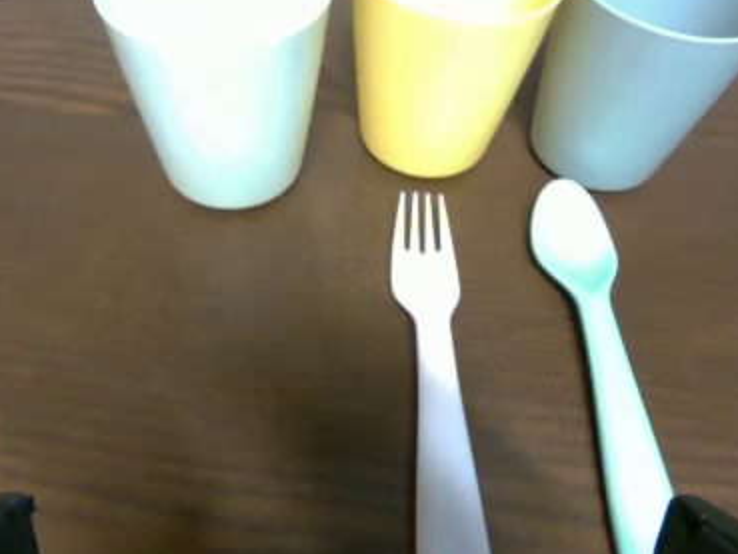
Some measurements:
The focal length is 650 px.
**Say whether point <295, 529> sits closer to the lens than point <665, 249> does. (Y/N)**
Y.

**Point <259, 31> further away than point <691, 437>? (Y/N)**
Y.

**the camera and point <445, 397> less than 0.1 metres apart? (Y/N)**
N.

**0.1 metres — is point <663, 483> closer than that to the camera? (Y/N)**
N.

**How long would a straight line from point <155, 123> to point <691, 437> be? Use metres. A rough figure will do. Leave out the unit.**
0.22

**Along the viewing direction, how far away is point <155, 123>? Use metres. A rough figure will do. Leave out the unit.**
0.23

